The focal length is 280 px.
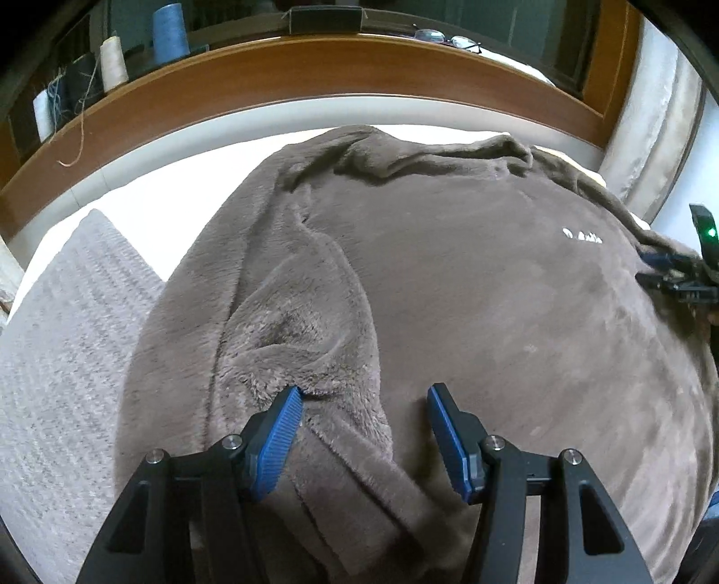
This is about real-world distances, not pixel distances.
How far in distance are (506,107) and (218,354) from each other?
66.9cm

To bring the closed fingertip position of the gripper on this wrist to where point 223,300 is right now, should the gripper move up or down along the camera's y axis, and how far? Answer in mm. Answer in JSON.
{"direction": "up", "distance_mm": 41}

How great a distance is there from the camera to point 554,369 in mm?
150

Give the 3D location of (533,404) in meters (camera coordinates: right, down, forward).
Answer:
(0.104, 0.056, 0.137)

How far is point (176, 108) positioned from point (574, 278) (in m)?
0.565

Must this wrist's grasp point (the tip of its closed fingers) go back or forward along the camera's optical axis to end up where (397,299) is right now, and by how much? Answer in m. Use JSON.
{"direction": "forward", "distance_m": 0.044}

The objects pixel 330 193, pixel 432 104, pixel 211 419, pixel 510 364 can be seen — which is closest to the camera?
pixel 211 419

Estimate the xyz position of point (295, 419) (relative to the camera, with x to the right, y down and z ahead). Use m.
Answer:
(-0.028, 0.046, 0.110)

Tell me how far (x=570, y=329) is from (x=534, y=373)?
0.062 metres

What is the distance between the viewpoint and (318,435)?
11.1 cm

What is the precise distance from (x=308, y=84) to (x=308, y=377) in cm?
43.9

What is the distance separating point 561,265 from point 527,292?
0.229 ft

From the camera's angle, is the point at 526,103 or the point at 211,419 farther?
the point at 526,103

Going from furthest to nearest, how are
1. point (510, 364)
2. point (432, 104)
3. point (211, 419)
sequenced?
point (432, 104) → point (510, 364) → point (211, 419)

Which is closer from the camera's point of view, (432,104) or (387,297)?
(387,297)

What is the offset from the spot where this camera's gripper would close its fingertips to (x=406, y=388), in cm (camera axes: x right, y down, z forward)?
(2.4, 0.5, 0.9)

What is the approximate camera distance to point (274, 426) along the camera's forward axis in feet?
0.287

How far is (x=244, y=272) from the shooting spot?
166mm

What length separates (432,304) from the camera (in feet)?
0.571

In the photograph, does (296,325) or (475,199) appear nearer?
(296,325)

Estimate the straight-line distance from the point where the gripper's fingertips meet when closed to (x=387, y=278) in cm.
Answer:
8.1

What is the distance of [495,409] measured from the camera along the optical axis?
13.6cm

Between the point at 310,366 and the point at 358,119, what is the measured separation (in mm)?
456

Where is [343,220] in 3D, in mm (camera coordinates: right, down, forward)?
(-15, -75, 218)

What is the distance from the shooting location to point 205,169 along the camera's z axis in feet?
1.049

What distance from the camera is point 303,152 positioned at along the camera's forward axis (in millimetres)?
229

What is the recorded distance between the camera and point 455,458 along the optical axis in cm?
7.7
